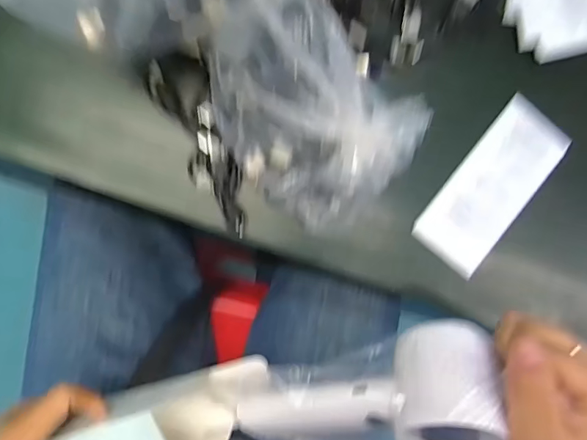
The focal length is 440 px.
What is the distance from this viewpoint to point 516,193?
31.2 cm

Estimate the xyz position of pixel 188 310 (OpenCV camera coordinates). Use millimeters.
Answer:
(-120, 105, 521)

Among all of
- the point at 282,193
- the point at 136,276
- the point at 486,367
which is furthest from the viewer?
the point at 136,276

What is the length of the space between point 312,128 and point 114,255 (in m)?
0.338

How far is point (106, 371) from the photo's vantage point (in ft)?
1.437

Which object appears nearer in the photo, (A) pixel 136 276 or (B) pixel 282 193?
(B) pixel 282 193

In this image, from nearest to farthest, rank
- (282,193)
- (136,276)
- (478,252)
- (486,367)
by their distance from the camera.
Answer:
(486,367) → (282,193) → (478,252) → (136,276)

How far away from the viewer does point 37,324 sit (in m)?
0.486

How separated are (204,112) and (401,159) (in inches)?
5.06

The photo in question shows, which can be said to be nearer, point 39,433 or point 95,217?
point 39,433

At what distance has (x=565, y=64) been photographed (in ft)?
1.045

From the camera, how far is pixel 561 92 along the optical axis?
1.065 feet

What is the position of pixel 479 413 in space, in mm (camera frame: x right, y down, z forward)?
(89, 93, 203)

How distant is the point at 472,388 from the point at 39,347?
0.441 metres

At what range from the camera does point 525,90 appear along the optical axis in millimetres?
329

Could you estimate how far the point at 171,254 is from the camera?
0.544m

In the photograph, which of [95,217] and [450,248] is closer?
[450,248]

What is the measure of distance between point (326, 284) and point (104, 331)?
0.754ft

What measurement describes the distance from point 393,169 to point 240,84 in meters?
0.102

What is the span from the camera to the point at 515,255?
0.343m

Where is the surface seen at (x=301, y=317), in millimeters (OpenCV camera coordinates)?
(10, 103, 465)

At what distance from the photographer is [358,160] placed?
0.826ft

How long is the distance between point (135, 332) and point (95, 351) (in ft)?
0.132
